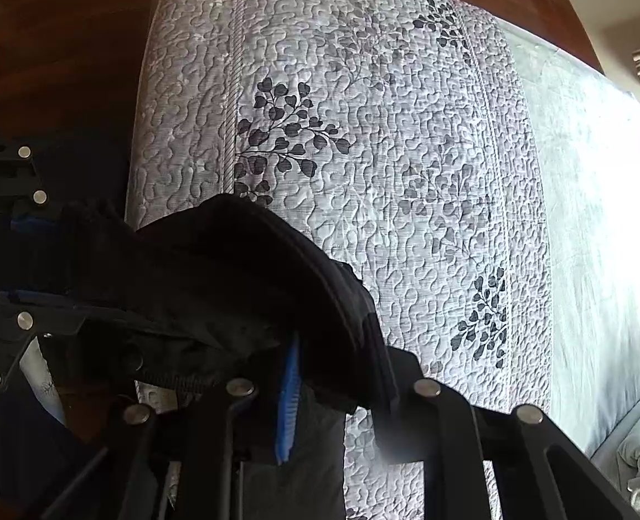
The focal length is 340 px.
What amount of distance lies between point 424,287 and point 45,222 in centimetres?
50.0

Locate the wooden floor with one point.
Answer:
[71,23]

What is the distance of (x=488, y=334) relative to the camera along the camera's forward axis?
21.93 inches

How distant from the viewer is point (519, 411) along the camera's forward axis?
0.067 m

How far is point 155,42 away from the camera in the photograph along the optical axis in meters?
0.416

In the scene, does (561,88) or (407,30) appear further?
(561,88)

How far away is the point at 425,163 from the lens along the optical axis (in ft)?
1.724

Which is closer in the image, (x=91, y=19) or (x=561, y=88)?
(x=561, y=88)

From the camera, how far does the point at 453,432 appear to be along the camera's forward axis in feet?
0.212

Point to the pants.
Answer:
[231, 278]

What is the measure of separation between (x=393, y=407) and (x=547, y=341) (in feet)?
2.413

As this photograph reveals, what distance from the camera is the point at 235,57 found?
0.445 m

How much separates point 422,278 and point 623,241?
0.806 metres

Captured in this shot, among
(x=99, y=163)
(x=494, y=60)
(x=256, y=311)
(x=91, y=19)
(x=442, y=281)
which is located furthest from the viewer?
(x=91, y=19)

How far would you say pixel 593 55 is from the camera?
1.324m

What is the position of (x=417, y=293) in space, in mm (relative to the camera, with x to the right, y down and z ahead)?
(151, 53, 514)

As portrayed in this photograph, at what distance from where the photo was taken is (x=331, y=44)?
480mm

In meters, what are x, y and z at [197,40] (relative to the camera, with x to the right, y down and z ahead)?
(-0.197, -0.342, 0.428)

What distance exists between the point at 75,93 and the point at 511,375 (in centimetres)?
148.7
